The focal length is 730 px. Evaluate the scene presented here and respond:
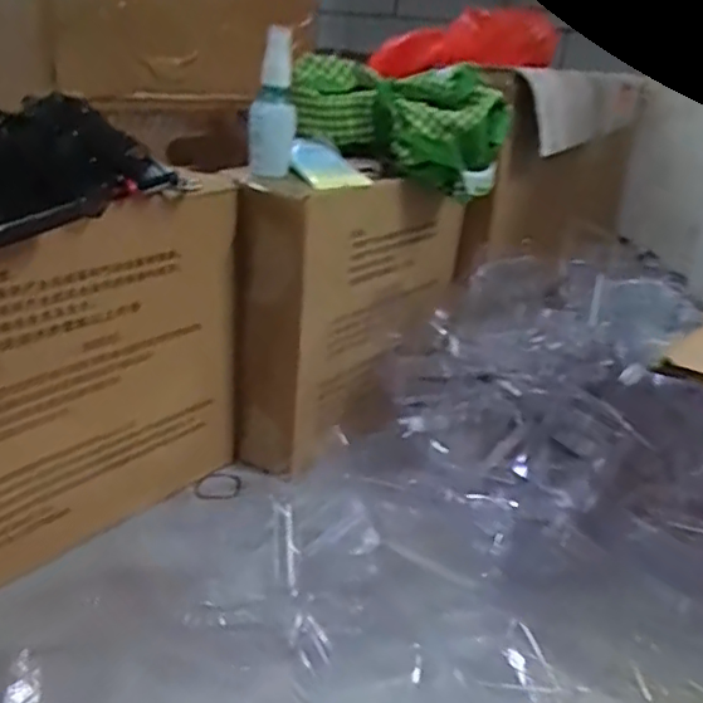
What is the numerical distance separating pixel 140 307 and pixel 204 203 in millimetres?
98

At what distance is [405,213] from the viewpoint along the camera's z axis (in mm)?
723

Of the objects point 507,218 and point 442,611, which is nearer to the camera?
point 442,611

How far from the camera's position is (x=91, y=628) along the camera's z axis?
50.3 centimetres

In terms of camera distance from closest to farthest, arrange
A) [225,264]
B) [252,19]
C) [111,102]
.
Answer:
[225,264] → [111,102] → [252,19]

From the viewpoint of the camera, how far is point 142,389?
600mm

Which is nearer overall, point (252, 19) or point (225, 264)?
point (225, 264)

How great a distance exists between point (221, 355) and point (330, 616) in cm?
25.4

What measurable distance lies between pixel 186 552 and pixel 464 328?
1.144 feet

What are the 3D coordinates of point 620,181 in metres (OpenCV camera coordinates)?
(0.358, -0.226, 0.967)

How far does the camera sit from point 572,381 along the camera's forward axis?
0.71m

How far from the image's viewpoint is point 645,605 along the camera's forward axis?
0.58 meters

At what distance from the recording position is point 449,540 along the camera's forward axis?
1.945 ft

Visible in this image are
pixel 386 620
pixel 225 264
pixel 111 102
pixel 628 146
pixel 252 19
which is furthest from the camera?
pixel 628 146

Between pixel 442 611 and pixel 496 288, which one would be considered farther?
pixel 496 288

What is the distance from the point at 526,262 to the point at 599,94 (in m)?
0.26

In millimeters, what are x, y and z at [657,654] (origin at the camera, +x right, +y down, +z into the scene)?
(226, 224, 536)

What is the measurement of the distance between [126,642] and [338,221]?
0.36 meters

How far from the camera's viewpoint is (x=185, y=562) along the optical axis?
21.92 inches

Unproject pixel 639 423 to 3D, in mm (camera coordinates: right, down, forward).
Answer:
(274, 68, 691)

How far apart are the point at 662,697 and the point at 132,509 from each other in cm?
43.6

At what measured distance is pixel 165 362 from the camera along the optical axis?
0.61 m

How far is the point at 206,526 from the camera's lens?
2.000 ft
